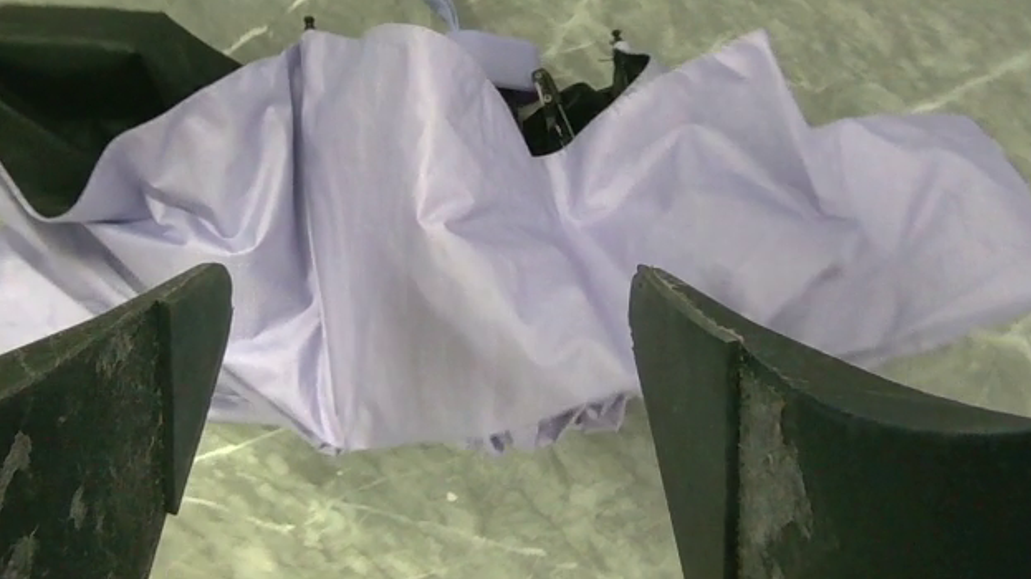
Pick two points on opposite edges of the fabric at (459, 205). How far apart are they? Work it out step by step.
Actual size ≈ 12.9 cm
Edge pixels: (416, 27), (517, 445)
Size in pixels = √((517 - 416)² + (445 - 27)²) = 430 px
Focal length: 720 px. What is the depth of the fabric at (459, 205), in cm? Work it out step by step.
Depth = focal length × actual size / size in pixels = 720 × 12.9 / 430 = 21.6 cm
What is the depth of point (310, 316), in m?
0.249
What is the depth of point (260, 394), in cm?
23.9
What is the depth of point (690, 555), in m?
0.111
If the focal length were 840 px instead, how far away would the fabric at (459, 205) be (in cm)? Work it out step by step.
Depth = focal length × actual size / size in pixels = 840 × 12.9 / 430 = 25.2 cm
